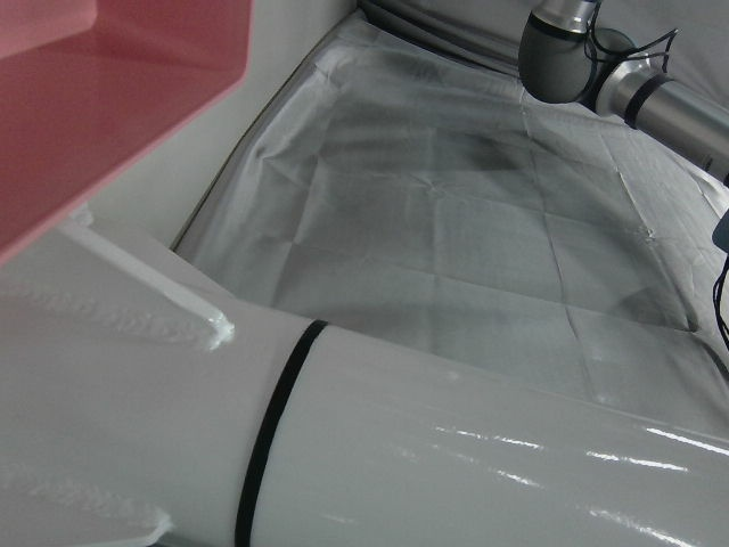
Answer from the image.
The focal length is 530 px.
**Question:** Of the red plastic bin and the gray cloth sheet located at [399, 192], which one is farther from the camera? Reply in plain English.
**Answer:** I'd go with the gray cloth sheet.

